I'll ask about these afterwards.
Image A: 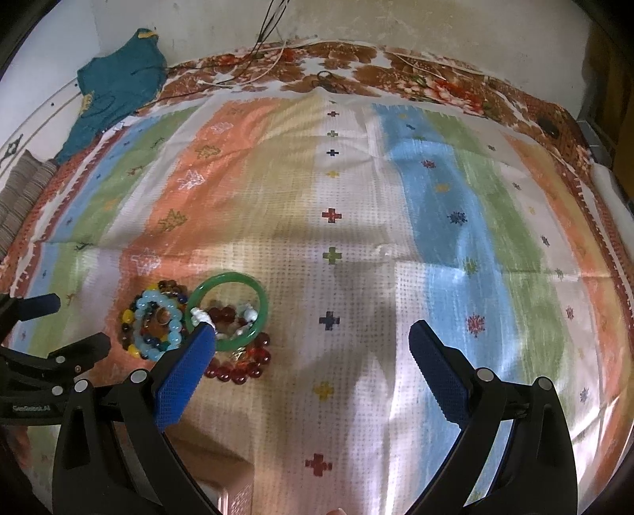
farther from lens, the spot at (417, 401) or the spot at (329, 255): The spot at (329, 255)
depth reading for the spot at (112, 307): 0.19 m
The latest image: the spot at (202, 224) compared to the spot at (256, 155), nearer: The spot at (202, 224)
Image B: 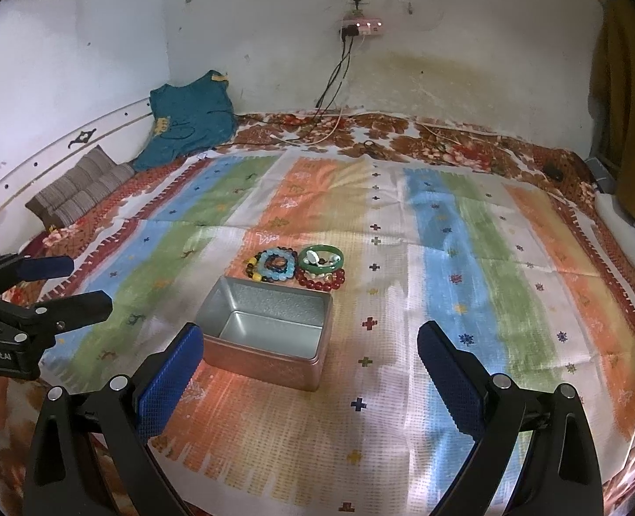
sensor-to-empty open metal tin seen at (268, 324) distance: 0.33 m
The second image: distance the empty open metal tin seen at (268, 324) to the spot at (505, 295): 0.37 m
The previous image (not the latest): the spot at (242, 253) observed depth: 0.21 m
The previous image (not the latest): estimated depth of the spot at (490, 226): 0.24 m
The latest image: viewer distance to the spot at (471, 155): 0.78 m
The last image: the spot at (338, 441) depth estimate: 0.21 m
